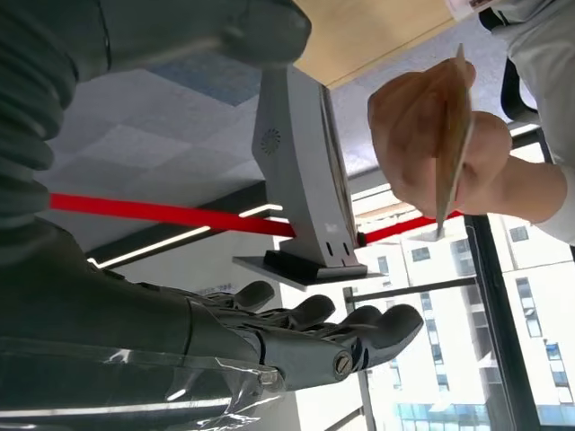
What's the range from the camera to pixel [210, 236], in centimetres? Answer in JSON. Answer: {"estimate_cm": 373.5}
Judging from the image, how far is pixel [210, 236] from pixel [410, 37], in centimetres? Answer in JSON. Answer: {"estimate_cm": 335.6}
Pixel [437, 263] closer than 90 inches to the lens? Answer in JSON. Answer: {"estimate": false}
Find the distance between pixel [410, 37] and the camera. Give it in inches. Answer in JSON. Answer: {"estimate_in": 21.0}
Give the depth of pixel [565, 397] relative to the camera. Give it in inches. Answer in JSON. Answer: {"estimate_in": 110.9}
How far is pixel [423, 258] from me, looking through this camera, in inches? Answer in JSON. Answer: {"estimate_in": 149.4}
